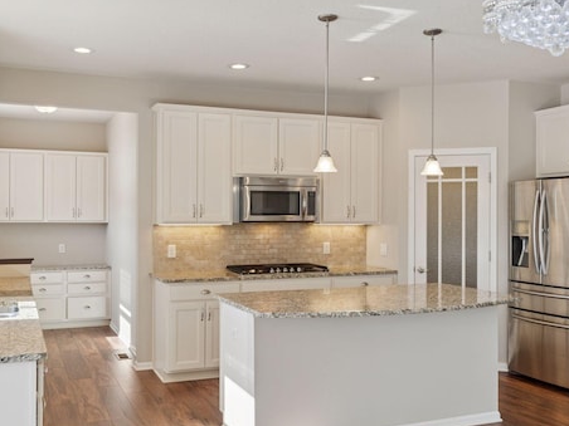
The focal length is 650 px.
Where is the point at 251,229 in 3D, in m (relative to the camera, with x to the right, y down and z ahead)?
(-0.32, 0.16, 6.27)

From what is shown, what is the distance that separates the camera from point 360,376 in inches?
157

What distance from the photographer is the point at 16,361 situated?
2495mm

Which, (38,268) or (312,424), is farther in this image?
(38,268)

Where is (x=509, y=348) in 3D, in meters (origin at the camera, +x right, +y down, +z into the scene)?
(1.97, 1.19, 5.64)

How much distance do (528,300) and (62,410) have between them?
3765 millimetres

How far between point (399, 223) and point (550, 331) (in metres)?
1.66

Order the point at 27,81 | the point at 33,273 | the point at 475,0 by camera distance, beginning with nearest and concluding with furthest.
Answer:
the point at 475,0 < the point at 27,81 < the point at 33,273

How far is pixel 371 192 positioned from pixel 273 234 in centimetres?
104

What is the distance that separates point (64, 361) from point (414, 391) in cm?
361

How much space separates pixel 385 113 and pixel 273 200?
144 centimetres

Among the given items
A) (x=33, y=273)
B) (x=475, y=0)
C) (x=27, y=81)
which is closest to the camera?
(x=475, y=0)

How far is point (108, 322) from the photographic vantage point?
8179 mm

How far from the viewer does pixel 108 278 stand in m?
8.02

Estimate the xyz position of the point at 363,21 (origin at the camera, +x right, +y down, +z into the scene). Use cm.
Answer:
(49, -119, 408)

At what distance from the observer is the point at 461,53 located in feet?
15.8

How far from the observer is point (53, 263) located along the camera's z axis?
27.0 ft

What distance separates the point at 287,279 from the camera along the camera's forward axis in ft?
18.6

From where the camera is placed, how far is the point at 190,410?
466cm

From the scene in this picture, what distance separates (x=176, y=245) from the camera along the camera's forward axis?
596 cm

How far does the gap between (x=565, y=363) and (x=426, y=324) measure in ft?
5.37

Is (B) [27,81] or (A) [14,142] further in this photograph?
(A) [14,142]
